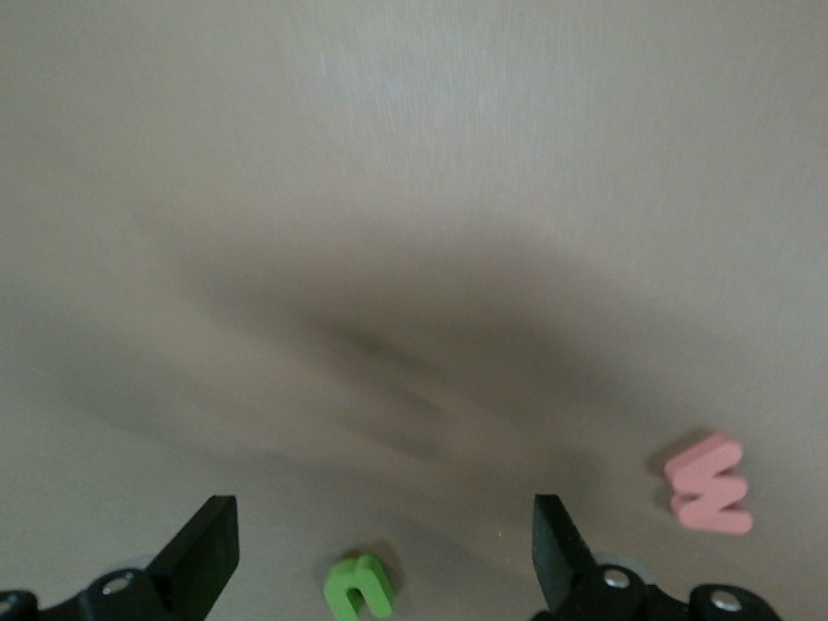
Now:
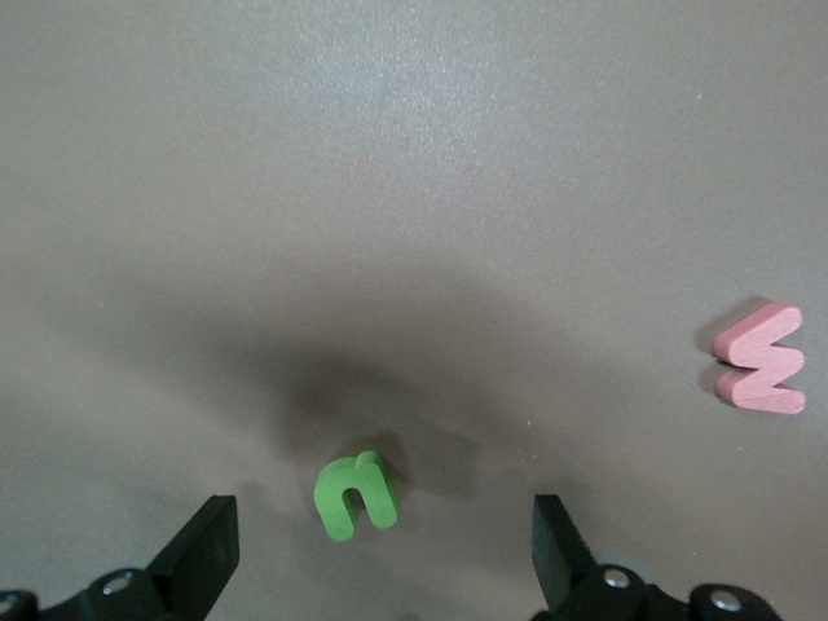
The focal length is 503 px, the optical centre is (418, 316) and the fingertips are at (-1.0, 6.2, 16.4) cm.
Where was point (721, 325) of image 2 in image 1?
[669, 452]
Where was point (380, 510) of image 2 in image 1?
[378, 605]
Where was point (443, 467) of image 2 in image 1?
[432, 563]
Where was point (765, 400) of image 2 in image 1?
[714, 520]
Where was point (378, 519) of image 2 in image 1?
[377, 611]
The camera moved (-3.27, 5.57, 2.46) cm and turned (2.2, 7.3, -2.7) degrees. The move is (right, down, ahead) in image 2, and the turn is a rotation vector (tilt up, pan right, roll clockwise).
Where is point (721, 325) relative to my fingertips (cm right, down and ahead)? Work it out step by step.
Same point in image 1: (669, 452)
Lens distortion: small
With the camera's turn undone = (669, 452) rotated by (-2.2, -7.3, 2.7) degrees = (589, 475)
Disparity in y = 475 − 325 = 150 px
Pixels from centre = 475 − 316 = 159 px
Depth = (focal length × move down − pixels from centre × move ahead) / disparity = (503 × 5.57 − 159 × 2.46) / 150 = (2801.71 − 391.14) / 150 = 2410.57 / 150 = 16.1 cm
Right of the camera = (x − centre x) × depth / focal length = (721 − 418) × 16.1 / 503 = 9.7 cm
Down from the camera = (y − centre y) × depth / focal length = (325 − 316) × 16.1 / 503 = 0.3 cm
Offset = (right, down, depth) − fingertips = (9.7, 0.3, 16.1) − (-1.0, 6.2, 16.4) = (10.7, -5.9, -0.3) cm
Between the fingers? no
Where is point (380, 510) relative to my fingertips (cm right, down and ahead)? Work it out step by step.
Same point in image 1: (378, 605)
Lens distortion: small
With the camera's turn undone = (378, 605) rotated by (-2.2, -7.3, 2.7) degrees = (296, 634)
Disparity in y = 634 − 510 = 124 px
Pixels from centre = 634 − 316 = 318 px
Depth = (focal length × move down − pixels from centre × move ahead) / disparity = (503 × 5.57 − 318 × 2.46) / 124 = (2801.71 − 782.28) / 124 = 2019.43 / 124 = 16.3 cm
Right of the camera = (x − centre x) × depth / focal length = (380 − 418) × 16.3 / 503 = -1.2 cm
Down from the camera = (y − centre y) × depth / focal length = (510 − 316) × 16.3 / 503 = 6.3 cm
Offset = (right, down, depth) − fingertips = (-1.2, 6.3, 16.3) − (-1.0, 6.2, 16.4) = (-0.2, 0.1, -0.1) cm
Between the fingers? yes
